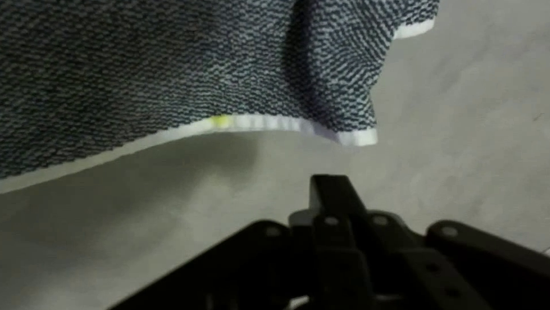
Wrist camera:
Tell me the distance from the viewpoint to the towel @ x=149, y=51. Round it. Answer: Approx. 20 cm.
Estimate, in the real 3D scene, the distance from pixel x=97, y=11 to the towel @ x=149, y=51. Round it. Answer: Approx. 3 cm.
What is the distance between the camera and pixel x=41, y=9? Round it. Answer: Approx. 17 cm.
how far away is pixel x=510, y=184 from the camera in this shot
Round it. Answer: Approx. 43 cm.
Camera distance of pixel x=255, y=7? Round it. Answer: Approx. 20 cm.
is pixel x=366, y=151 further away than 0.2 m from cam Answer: Yes.
